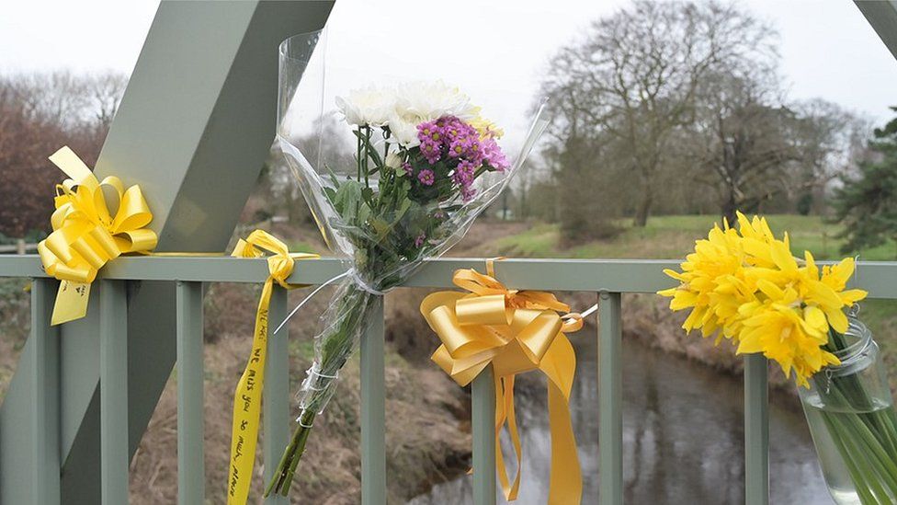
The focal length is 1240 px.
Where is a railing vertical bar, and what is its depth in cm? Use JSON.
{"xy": [114, 391], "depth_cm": 156.1}
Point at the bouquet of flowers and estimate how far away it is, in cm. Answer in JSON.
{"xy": [391, 209], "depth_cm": 130.4}
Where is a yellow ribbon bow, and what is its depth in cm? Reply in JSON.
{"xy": [89, 231], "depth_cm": 156.2}
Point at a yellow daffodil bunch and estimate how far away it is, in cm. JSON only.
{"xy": [765, 295], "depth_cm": 113.4}
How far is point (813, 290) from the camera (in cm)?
111.0
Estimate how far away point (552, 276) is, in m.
1.280
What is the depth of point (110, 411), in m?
1.556
